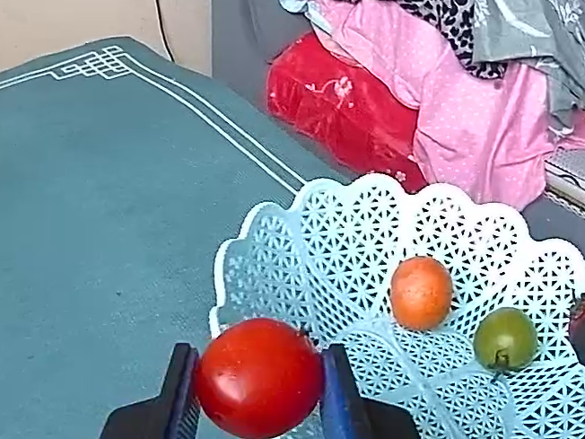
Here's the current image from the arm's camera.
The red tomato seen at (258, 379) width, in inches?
I'd say 1.0 in.
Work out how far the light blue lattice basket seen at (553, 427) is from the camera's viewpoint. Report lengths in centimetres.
22.7 cm, roughly.
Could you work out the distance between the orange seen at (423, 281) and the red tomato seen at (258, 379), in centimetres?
Roughly 18.2 cm.
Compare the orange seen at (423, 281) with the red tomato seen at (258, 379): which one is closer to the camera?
Pretty sure it's the red tomato.
